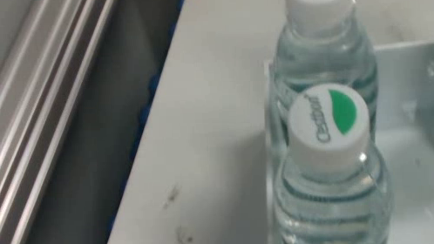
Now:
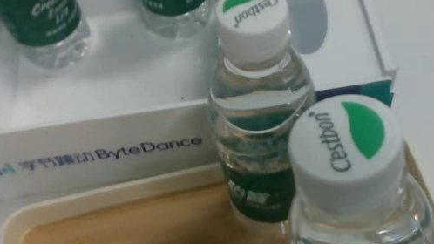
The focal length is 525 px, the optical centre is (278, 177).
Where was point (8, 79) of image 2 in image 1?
hidden
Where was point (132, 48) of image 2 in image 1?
[421, 178]
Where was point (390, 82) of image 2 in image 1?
out of view
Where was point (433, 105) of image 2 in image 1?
out of view
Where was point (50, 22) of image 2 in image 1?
hidden
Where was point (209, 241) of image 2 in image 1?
out of view
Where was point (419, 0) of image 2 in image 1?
out of view
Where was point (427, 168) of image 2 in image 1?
out of view
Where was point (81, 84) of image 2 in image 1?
hidden
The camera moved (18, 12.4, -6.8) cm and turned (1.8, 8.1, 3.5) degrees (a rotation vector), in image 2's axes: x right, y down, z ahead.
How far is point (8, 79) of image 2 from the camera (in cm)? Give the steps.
In image 1: hidden, so can't triangulate
Estimated depth: about 44.3 cm
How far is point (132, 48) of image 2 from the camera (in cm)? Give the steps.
In image 1: (421, 178)
Lens distortion: small
Corrected for the turn = (421, 178) rotated by (-1.8, -8.1, -3.5) degrees = (344, 188)
Parallax in x = 344 - 132 = 212 px
Pixels from centre = 344 - 278 = 66 px
Depth = (focal length * move right - pixels from centre * move ahead) / parallax = (525 * 18 - 66 * (-6.8)) / 212 = (9450 - (-448.8)) / 212 = 9898.8 / 212 = 46.7 cm
